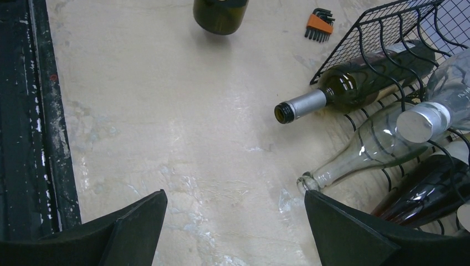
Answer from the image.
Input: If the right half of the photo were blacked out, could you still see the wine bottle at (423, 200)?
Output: No.
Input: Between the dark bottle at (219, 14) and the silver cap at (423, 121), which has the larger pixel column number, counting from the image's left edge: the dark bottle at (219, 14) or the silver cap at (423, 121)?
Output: The silver cap.
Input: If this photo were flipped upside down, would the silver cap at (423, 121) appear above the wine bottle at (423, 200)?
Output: No.
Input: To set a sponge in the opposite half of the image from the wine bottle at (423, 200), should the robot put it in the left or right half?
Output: Left.
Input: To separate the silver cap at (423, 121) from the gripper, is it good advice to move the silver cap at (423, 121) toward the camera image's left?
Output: No.
